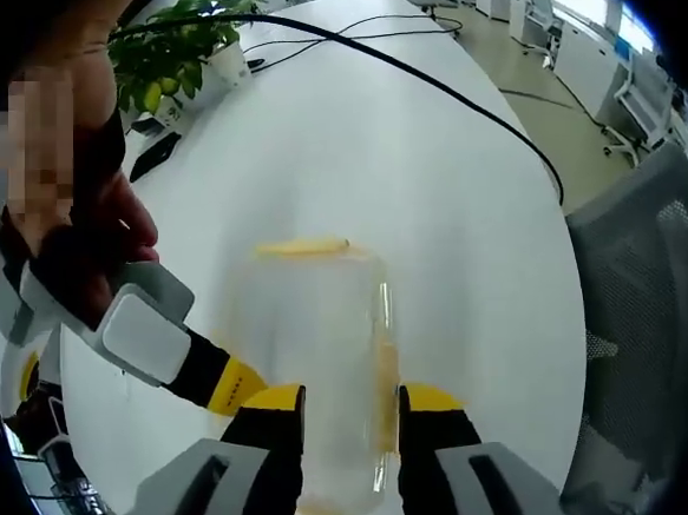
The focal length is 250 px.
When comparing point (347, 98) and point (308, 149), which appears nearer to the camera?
point (308, 149)

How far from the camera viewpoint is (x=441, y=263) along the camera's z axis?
200 millimetres

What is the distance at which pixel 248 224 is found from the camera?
261mm

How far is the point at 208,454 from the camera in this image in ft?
0.14

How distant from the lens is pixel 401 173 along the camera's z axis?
0.24m

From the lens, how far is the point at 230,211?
0.28m

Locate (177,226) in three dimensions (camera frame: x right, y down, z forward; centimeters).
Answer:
(-23.6, -4.7, 29.6)

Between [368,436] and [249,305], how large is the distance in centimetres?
16.0

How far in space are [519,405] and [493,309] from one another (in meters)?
0.09

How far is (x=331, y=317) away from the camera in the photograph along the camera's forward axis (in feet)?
0.67

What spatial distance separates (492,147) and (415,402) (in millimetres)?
275

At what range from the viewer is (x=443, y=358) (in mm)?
173

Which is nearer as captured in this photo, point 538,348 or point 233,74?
point 538,348

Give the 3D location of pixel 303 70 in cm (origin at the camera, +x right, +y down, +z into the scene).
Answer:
(-8.1, -36.5, 38.0)

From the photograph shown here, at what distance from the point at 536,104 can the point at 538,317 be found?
2155 millimetres

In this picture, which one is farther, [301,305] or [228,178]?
[228,178]

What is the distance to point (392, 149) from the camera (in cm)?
25.5

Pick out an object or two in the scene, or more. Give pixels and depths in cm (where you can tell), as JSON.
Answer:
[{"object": "white table", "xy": [451, 192], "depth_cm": 22.1}, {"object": "potted green plant", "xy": [174, 51]}, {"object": "grey mesh office chair", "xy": [652, 322]}, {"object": "black cable", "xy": [453, 94]}, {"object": "yellow latch", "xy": [303, 249], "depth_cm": 23.2}, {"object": "clear plastic container", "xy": [321, 334]}]
